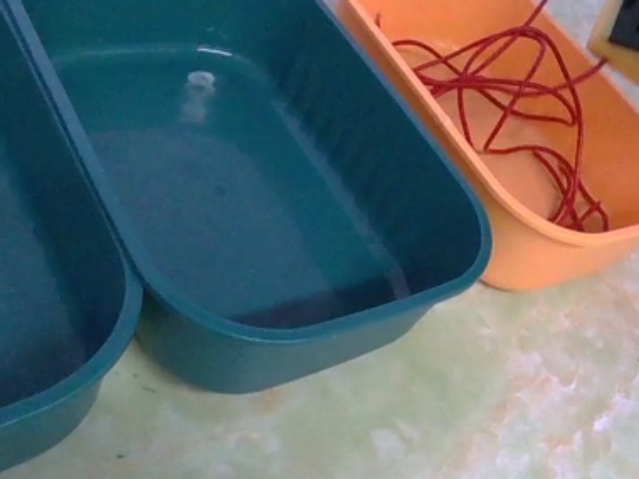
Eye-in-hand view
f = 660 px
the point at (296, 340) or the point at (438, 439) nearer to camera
point at (296, 340)
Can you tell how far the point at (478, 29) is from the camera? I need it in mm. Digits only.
499
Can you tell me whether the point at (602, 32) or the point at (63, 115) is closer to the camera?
point at (63, 115)
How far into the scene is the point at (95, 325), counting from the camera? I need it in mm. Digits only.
260
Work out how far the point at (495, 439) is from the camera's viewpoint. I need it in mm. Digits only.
304
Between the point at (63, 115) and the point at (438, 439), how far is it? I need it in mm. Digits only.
207
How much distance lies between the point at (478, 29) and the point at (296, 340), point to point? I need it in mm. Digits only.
359
